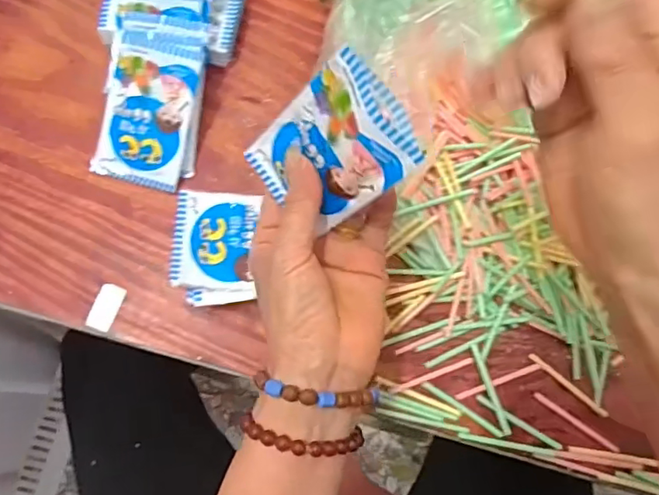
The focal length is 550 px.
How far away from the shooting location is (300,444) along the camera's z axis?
0.900ft

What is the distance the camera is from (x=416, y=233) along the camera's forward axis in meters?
0.411

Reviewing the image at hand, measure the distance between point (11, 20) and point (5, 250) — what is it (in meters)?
0.198

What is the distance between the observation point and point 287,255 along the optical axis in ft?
0.937

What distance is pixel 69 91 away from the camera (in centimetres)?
43.3

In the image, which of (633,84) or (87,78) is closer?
(633,84)

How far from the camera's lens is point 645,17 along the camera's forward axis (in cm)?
20.7

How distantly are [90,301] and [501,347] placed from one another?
0.295m

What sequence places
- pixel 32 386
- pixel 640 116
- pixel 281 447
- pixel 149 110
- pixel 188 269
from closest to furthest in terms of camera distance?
1. pixel 640 116
2. pixel 281 447
3. pixel 188 269
4. pixel 149 110
5. pixel 32 386

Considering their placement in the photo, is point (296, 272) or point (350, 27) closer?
point (296, 272)

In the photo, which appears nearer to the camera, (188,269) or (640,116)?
(640,116)

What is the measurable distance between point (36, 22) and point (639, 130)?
1.476ft

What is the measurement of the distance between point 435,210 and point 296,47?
0.177m

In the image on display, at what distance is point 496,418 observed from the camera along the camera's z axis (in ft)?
1.271

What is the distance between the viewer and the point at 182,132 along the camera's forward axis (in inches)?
15.97

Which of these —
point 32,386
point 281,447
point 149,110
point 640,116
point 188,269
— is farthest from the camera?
point 32,386

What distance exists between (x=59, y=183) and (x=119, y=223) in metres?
0.058

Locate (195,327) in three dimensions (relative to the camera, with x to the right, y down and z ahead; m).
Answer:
(-0.096, 0.057, 0.389)

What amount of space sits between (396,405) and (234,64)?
0.291m

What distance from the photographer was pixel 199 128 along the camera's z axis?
0.422m

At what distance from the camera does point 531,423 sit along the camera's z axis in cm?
39.6

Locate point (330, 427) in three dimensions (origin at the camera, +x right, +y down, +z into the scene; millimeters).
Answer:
(0, 92, 285)

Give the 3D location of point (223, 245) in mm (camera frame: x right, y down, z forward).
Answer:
(-74, -2, 376)
